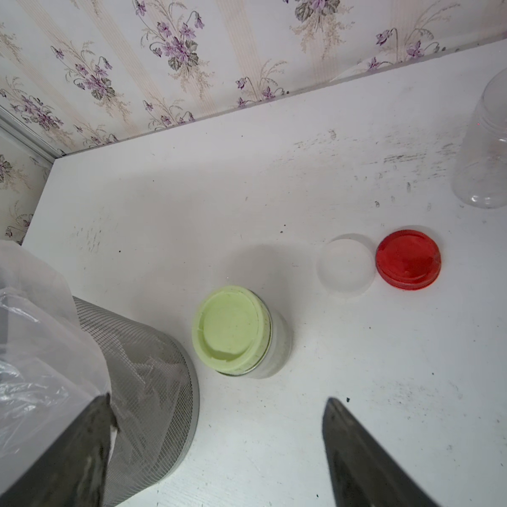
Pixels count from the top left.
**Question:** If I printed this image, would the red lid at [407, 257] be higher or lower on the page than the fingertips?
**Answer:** Higher

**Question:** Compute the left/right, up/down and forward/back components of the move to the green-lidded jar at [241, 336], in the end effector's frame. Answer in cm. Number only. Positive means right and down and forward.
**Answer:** 2.4, 10.5, 15.1

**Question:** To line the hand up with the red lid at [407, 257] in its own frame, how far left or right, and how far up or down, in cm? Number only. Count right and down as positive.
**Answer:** 21.4, 6.1

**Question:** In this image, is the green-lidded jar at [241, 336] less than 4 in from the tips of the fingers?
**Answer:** No

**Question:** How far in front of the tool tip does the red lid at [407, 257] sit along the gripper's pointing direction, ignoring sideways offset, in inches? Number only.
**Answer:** 8.7

